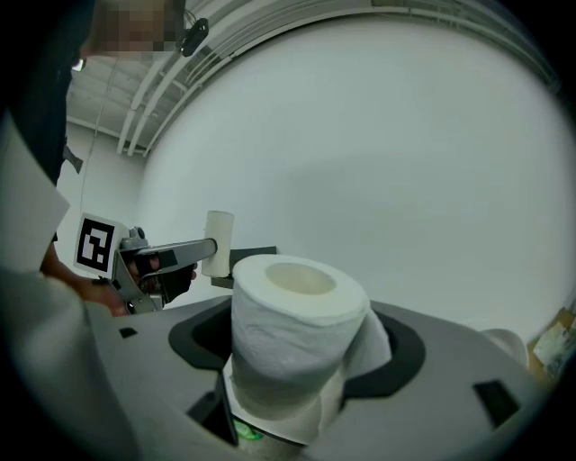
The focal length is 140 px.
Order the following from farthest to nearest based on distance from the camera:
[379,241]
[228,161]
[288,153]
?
1. [228,161]
2. [288,153]
3. [379,241]

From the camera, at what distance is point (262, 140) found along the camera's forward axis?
0.377 meters

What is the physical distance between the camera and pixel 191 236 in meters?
0.490

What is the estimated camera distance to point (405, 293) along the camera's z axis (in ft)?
0.671

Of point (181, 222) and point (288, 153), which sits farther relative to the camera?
point (181, 222)

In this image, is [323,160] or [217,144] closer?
[323,160]

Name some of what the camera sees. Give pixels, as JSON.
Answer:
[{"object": "new roll", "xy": [288, 323]}]

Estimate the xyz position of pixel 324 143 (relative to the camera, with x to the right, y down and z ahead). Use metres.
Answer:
(0.085, -0.209, 0.298)

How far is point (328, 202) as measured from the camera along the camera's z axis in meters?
0.285

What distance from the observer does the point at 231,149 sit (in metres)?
0.432

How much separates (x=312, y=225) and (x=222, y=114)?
697 millimetres

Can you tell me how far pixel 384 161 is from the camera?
24.1 cm

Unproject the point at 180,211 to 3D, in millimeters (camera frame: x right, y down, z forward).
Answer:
(-534, -84, 553)

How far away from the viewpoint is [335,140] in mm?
288

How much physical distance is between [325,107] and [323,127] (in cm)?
8.1

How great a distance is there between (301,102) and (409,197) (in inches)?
16.27

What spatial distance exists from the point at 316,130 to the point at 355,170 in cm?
15.9

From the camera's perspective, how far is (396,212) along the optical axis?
22.8 centimetres
